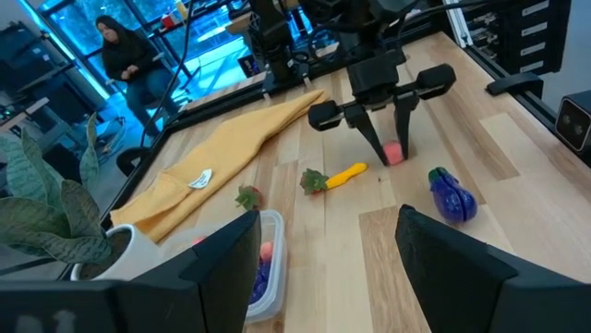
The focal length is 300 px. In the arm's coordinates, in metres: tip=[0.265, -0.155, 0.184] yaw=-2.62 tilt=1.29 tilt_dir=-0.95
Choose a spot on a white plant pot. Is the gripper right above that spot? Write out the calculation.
White plant pot: pixel (136, 262)
Spot straight below the gripper: below the picture
Error right in the picture: about -0.286 m
Error up in the picture: about 0.155 m
Picture right, in the arm's axes = (cos(yaw), sin(yaw)) = (cos(-2.62), sin(-2.62)) = (-0.867, -0.498)
Picture up, in the arm's axes = (-sin(yaw), cos(yaw)) = (0.498, -0.867)
Move = error right * picture right + error up * picture up = -0.286 * (-0.867, -0.498) + 0.155 * (0.498, -0.867) = (0.325, 0.008) m
Target = tip + move = (0.265, -0.155) + (0.325, 0.008) = (0.590, -0.147) m
Distance to move = sqrt(0.325^2 + 0.008^2) = 0.325 m
Lined up (within 0.02 m)? 0.325 >= 0.02, so no
